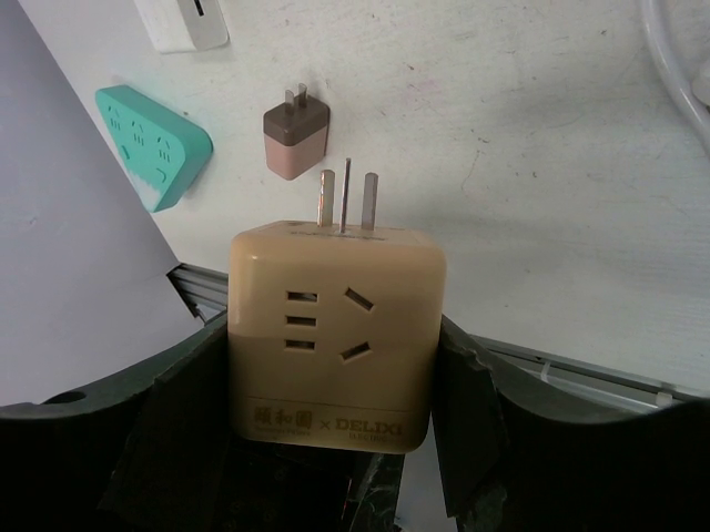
Horizontal alignment with the teal triangular socket block requires moving which way, left or right?
left
Moving forward 20 cm along where it's aimed, does the hand stay short of the teal triangular socket block? Yes or no?
Yes
How far is the tan cube plug at pixel column 336, row 305 from the end effector fingertips, in centimeters?
4.0
